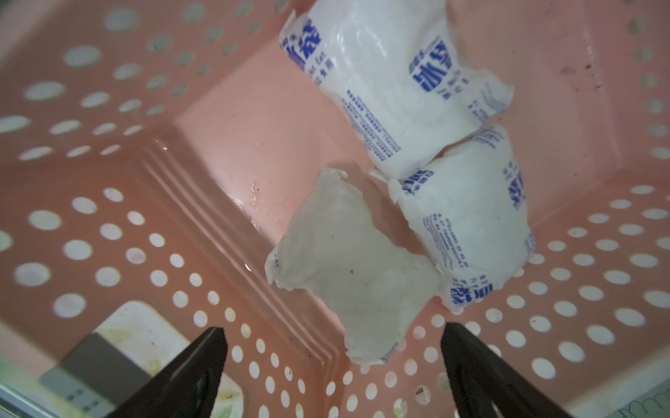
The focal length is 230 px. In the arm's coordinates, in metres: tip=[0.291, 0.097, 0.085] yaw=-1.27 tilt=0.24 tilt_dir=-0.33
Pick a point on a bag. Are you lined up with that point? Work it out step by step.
Bag: pixel (373, 49)
Going straight down, the gripper lands at: (326, 295)
Offset right in the image ≈ 0.021 m
Offset up in the image ≈ 0.107 m
Image right, in the arm's axes = (cos(yaw), sin(yaw)) = (cos(-1.27), sin(-1.27)) = (0.296, -0.955)
Image up, in the arm's axes = (-sin(yaw), cos(yaw)) = (0.955, 0.296)
Move = offset right · image right + offset up · image up = 0.021 · (0.296, -0.955) + 0.107 · (0.955, 0.296) = (0.108, 0.012) m
Target = tip + move = (0.291, 0.097) + (0.108, 0.012) = (0.399, 0.109) m
Length of the move = √(0.108² + 0.012²) = 0.109 m
Lined up (within 0.02 m)? 0.109 ≥ 0.02, so no
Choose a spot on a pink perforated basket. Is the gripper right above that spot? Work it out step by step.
Pink perforated basket: pixel (164, 116)
Going straight down, the gripper lands at: (326, 295)
Offset right in the image ≈ -0.082 m
Offset up in the image ≈ 0.082 m
Image right, in the arm's axes = (cos(yaw), sin(yaw)) = (cos(-1.27), sin(-1.27)) = (0.296, -0.955)
Image up, in the arm's axes = (-sin(yaw), cos(yaw)) = (0.955, 0.296)
Move = offset right · image right + offset up · image up = -0.082 · (0.296, -0.955) + 0.082 · (0.955, 0.296) = (0.054, 0.103) m
Target = tip + move = (0.291, 0.097) + (0.054, 0.103) = (0.345, 0.200) m
Length of the move = √(0.054² + 0.103²) = 0.116 m
Lined up (within 0.02 m)? 0.116 ≥ 0.02, so no
